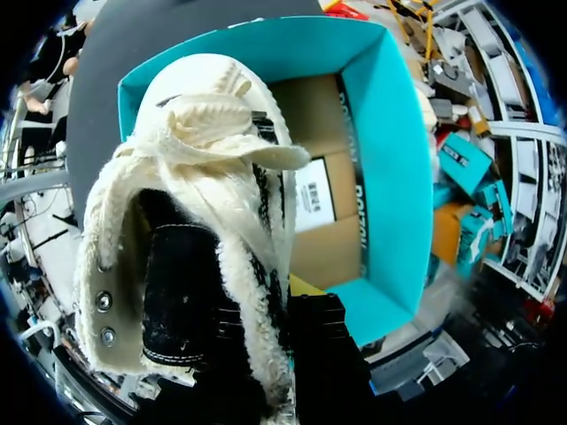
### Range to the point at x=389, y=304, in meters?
0.248 meters

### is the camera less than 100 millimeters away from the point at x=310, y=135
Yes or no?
no

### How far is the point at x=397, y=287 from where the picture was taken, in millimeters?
234 millimeters

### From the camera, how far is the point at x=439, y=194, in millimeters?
941 millimeters

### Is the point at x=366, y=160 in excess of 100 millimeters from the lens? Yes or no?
yes

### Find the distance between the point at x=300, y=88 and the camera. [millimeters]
253 millimeters

